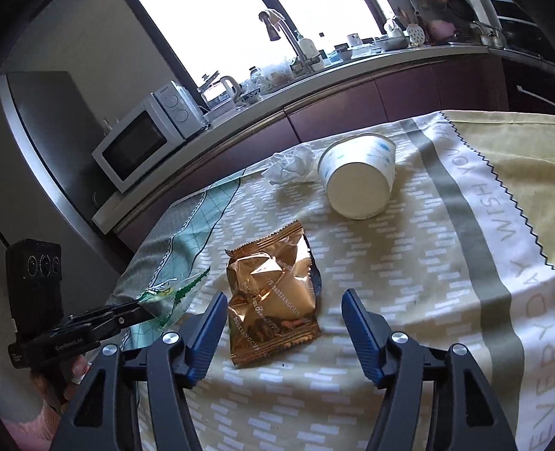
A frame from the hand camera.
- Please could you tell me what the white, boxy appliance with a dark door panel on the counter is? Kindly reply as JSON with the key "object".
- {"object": "microwave"}
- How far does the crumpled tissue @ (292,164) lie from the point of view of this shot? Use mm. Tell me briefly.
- From where the picture was taken, the crumpled tissue @ (292,164) is about 253 mm away.
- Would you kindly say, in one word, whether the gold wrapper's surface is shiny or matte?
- Shiny
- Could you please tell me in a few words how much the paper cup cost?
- Sorry, the photo can't show that.
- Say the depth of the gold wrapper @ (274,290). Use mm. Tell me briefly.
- From the lens, the gold wrapper @ (274,290) is about 144 mm away.
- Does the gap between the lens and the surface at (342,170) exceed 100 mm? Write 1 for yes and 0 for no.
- 1
